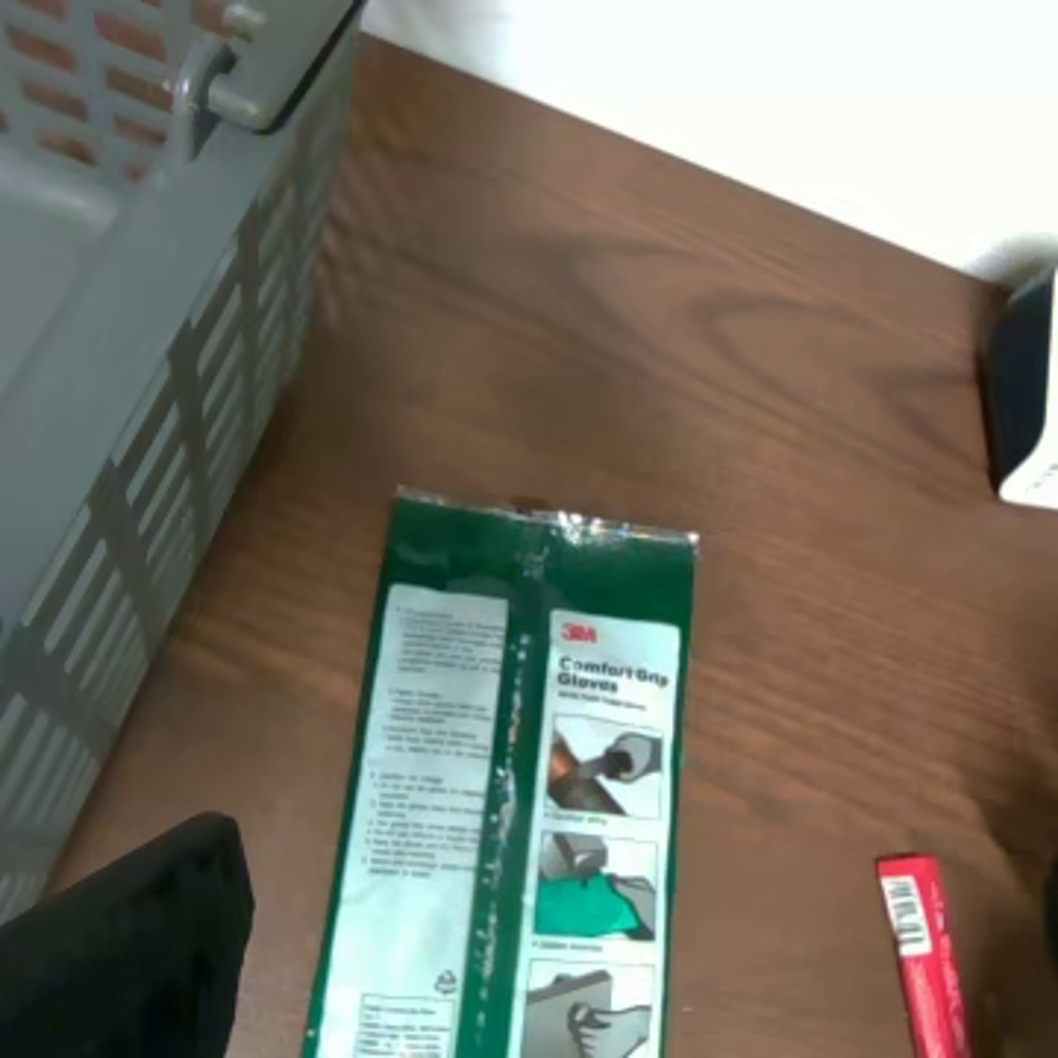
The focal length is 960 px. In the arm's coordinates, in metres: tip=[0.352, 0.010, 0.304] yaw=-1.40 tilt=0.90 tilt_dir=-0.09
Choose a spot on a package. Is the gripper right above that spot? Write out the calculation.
Package: at (495, 950)
Where the gripper would land: (387, 920)
Error right in the image: about 0.043 m
Error up in the image: about -0.010 m
Image right, in the arm's axes = (cos(yaw), sin(yaw)) = (cos(-1.40), sin(-1.40)) = (0.170, -0.985)
Image up, in the arm's axes = (-sin(yaw), cos(yaw)) = (0.985, 0.170)
Move = error right * image right + error up * image up = 0.043 * (0.170, -0.985) + (-0.010) * (0.985, 0.170) = (-0.003, -0.044) m
Goal = tip + move = (0.352, 0.010) + (-0.003, -0.044) = (0.349, -0.034) m
Distance to move = sqrt((-0.003)^2 + (-0.044)^2) = 0.044 m
Lined up (within 0.02 m)? 0.044 >= 0.02, so no
